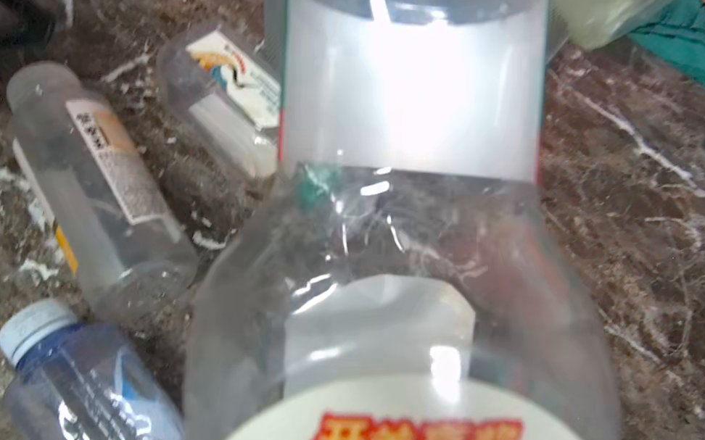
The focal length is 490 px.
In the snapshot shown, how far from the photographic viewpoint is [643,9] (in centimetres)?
22.4

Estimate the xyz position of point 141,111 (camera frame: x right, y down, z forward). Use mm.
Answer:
(-150, -73, 357)

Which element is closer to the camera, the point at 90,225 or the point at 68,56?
the point at 90,225

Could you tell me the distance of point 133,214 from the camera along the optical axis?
0.263m

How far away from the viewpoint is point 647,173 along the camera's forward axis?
1.470 feet

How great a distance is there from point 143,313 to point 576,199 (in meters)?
0.344

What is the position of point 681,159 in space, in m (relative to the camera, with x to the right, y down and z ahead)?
(0.328, -0.057, 0.468)

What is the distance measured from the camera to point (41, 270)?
297mm

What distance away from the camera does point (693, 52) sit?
1.812 feet

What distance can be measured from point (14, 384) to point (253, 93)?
7.34 inches

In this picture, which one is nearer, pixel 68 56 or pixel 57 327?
pixel 57 327

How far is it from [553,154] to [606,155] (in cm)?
5.9

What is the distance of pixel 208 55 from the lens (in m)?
0.313

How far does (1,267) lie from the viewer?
11.52 inches

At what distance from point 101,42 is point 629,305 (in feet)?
1.474

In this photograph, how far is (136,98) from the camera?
1.183ft

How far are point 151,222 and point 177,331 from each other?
0.069 meters

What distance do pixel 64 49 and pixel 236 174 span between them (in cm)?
15.6

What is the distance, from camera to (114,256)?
10.07 inches

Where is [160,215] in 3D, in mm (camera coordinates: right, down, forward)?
(-104, -2, 274)
